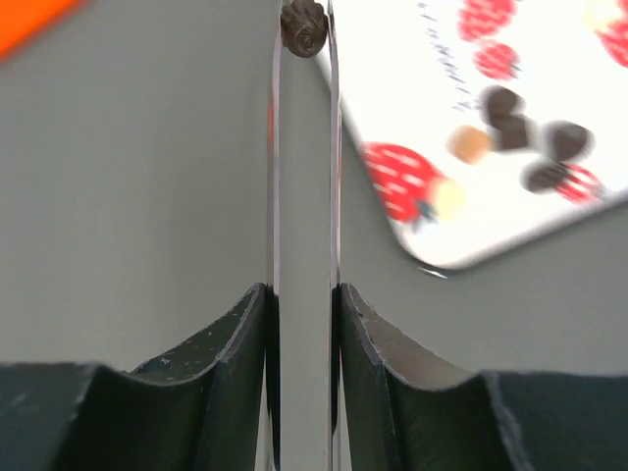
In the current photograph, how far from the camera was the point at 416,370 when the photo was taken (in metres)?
0.07

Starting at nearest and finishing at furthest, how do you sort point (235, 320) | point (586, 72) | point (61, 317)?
point (235, 320)
point (586, 72)
point (61, 317)

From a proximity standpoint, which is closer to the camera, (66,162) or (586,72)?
(586,72)

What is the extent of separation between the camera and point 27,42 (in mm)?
350

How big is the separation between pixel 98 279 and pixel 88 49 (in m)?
0.21

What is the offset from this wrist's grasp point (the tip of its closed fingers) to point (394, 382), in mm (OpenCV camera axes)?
(17, 3, -88)

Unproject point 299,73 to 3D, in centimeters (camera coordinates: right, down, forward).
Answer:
(-1.2, -14.4, 33.3)

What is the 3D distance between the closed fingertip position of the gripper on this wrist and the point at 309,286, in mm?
181

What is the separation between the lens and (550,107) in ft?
1.04

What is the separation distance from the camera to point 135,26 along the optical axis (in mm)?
343

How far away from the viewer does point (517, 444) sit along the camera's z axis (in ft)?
0.10

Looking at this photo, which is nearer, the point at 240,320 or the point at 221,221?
the point at 240,320

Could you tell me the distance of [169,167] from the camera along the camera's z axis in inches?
13.34

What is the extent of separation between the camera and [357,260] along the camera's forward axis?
327 millimetres

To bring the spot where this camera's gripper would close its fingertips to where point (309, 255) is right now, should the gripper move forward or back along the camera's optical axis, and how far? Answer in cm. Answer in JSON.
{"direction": "forward", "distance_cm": 18.0}

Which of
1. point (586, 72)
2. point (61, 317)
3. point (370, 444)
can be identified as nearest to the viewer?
point (370, 444)

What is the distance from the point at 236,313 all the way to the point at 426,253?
0.780 ft

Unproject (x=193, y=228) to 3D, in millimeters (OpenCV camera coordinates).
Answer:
(-105, -9, 336)

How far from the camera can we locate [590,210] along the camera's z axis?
310 millimetres

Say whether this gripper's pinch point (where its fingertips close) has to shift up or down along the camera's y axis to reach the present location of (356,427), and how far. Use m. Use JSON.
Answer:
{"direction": "down", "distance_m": 0.027}

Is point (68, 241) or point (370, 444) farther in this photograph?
point (68, 241)

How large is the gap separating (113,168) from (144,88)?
0.08 meters

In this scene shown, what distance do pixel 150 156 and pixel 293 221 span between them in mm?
141

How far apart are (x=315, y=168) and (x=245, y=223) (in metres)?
0.08

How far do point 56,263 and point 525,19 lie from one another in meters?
0.46

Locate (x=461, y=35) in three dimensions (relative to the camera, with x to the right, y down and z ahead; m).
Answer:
(0.126, -0.173, 0.324)

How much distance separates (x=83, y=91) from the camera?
345 millimetres
